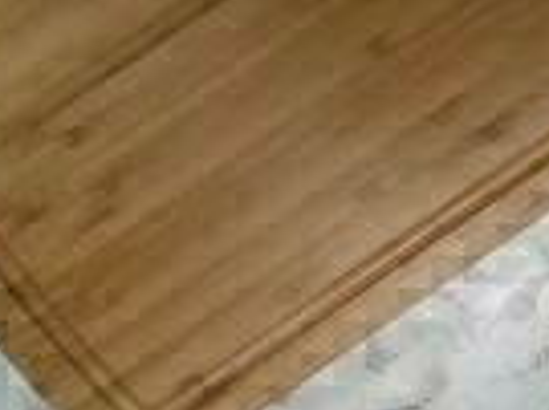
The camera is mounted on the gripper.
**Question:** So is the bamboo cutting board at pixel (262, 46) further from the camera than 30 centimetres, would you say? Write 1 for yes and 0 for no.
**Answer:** 1

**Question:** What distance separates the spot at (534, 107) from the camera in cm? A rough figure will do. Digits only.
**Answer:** 46

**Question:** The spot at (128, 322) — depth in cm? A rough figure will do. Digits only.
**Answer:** 48

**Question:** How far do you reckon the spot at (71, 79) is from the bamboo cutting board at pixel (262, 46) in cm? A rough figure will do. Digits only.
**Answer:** 7

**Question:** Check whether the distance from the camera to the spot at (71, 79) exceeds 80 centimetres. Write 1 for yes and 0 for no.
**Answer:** 0

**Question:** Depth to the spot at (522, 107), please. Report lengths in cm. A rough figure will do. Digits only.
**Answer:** 46

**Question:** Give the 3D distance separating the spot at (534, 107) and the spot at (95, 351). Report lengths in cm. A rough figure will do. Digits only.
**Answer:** 19

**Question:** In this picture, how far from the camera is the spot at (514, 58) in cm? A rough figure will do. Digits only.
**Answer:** 46

